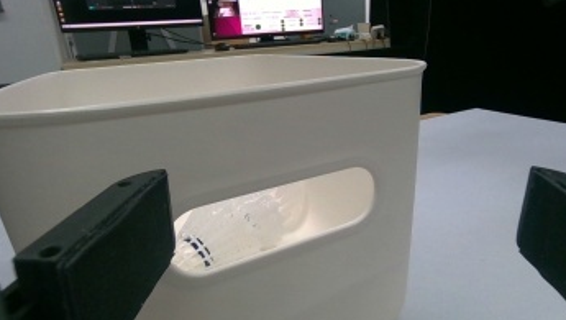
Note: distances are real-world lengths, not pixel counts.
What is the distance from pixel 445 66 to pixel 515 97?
1.086 ft

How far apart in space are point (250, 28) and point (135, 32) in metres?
0.542

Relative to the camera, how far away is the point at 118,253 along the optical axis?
0.066 metres

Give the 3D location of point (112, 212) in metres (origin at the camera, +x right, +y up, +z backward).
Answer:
(-0.031, -0.010, -0.067)

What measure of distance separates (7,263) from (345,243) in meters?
0.305

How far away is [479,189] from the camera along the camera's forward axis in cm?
36.0

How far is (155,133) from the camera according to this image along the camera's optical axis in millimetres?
108

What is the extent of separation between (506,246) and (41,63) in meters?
1.461

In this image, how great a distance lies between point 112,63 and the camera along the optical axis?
53.30 inches

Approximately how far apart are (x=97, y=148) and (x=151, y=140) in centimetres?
1.4

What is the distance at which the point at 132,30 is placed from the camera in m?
1.695

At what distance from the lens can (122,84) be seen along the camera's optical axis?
329 millimetres

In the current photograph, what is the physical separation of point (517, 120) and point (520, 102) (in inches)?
28.95

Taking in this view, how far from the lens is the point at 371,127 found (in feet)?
0.472

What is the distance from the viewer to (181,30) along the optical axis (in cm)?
210.4

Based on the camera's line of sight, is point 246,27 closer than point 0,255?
No

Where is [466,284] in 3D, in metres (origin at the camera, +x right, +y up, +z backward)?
(0.123, -0.083, -0.229)

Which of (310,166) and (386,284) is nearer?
(310,166)

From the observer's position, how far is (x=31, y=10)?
1.216 meters

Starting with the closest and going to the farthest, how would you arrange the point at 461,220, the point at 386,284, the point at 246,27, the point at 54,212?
the point at 54,212
the point at 386,284
the point at 461,220
the point at 246,27

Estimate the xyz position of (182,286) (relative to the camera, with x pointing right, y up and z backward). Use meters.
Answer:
(-0.035, -0.044, -0.127)

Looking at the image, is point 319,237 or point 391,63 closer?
point 319,237

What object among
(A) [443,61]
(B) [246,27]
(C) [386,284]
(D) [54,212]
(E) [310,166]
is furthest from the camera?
(B) [246,27]
